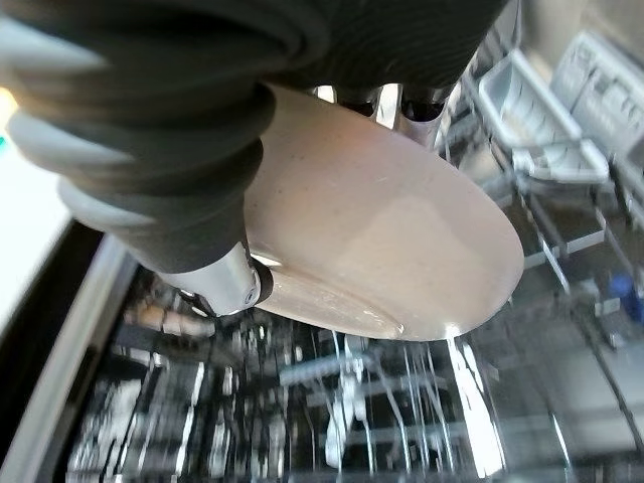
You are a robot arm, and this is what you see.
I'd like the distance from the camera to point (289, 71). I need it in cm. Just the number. 7.4
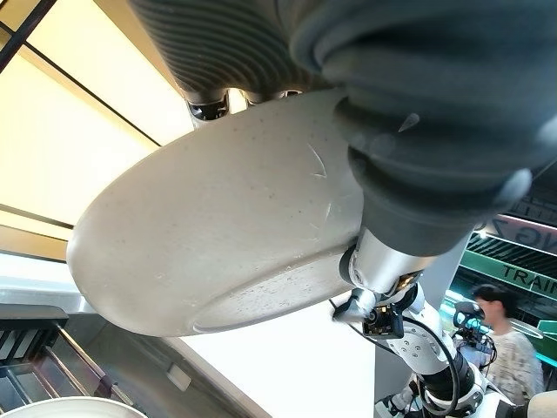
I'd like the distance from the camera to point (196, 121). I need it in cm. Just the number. 11.6
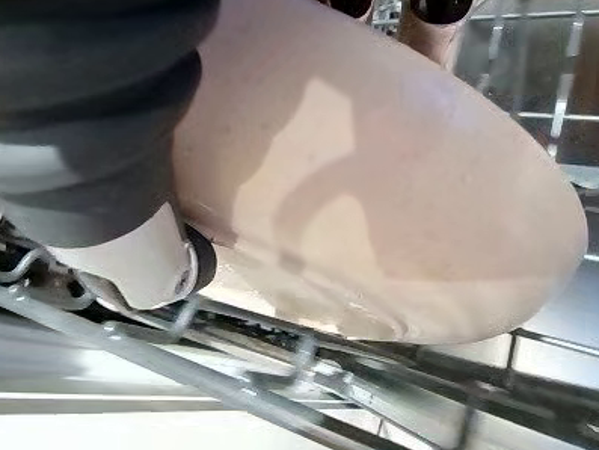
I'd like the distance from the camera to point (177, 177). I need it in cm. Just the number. 8.5
